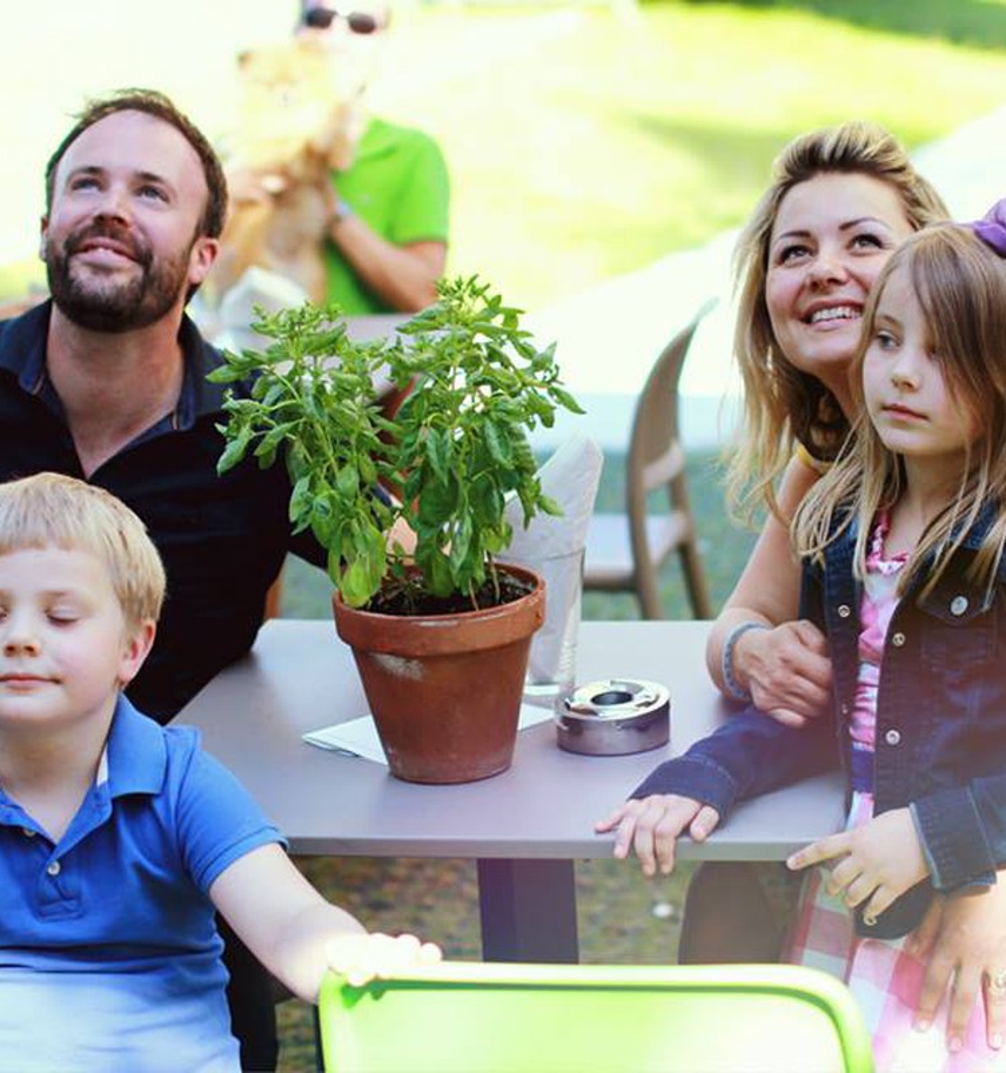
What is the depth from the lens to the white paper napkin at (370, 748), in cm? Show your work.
Edges: (303, 738), (550, 720)
Real size across the line of sight ≈ 28.6 cm
Size in pixels = √((550 − 303)² + (738 − 720)²) = 248 px
Focal length ≈ 3360 px
Depth = focal length × real size ÷ size in pixels = 3360 × 28.6 ÷ 248 = 387.5 cm
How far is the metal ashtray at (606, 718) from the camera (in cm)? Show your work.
Edges: (555, 717), (670, 717)
Real size across the line of sight ≈ 12.9 cm
Size in pixels = 670 − 555 = 115 px
Depth = focal length × real size ÷ size in pixels = 3360 × 12.9 ÷ 115 = 376.9 cm
